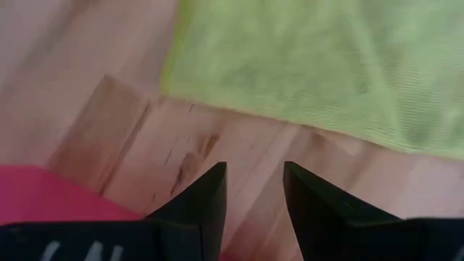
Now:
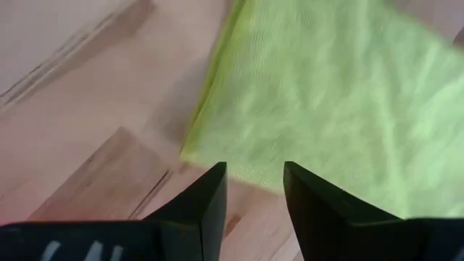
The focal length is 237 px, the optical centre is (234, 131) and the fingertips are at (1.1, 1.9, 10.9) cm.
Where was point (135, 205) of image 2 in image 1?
[125, 139]
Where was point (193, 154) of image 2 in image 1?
[170, 87]
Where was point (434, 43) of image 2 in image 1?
out of view
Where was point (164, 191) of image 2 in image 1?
[148, 123]
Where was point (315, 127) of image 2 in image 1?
[283, 51]
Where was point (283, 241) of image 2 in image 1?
[264, 152]
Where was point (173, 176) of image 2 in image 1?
[154, 109]
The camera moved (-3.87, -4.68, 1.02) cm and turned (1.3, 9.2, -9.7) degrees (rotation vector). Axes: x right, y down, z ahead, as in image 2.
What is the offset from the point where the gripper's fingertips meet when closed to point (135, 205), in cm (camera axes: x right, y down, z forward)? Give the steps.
In image 1: (125, 139)
Lens distortion: small
With the camera's turn undone = (125, 139) rotated by (-1.3, -9.2, 9.7) degrees = (75, 122)
Shift in y = 122 − 205 = -83 px
Pixels from centre = 122 − 131 = -9 px
Depth = (focal length × move down − pixels from centre × move ahead) / shift = (237 × (-4.68) − (-9) × 1.02) / (-83) = (-1109.16 − (-9.18)) / (-83) = -1099.98 / (-83) = 13.3 cm
Right of the camera = (x − centre x) × depth / focal length = (135 − 234) × 13.3 / 237 = -5.6 cm
Down from the camera = (y − centre y) × depth / focal length = (205 − 131) × 13.3 / 237 = 4.2 cm
From the fingertips = (right, down, depth) − fingertips = (-5.6, 4.2, 13.3) − (1.1, 1.9, 10.9) = (-6.7, 2.3, 2.4) cm
If I closed now, would that point be between the fingertips? no
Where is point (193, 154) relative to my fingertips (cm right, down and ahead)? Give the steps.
In image 1: (170, 87)
Lens distortion: small
With the camera's turn undone = (170, 87) rotated by (-1.3, -9.2, 9.7) degrees = (136, 76)
Shift in y = 76 − 154 = -78 px
Pixels from centre = 76 − 131 = -55 px
Depth = (focal length × move down − pixels from centre × move ahead) / shift = (237 × (-4.68) − (-55) × 1.02) / (-78) = (-1109.16 − (-56.1)) / (-78) = -1053.06 / (-78) = 13.5 cm
Right of the camera = (x − centre x) × depth / focal length = (193 − 234) × 13.5 / 237 = -2.3 cm
Down from the camera = (y − centre y) × depth / focal length = (154 − 131) × 13.5 / 237 = 1.3 cm
From the fingertips = (right, down, depth) − fingertips = (-2.3, 1.3, 13.5) − (1.1, 1.9, 10.9) = (-3.4, -0.6, 2.6) cm
If I closed now, would that point be between the fingertips? no
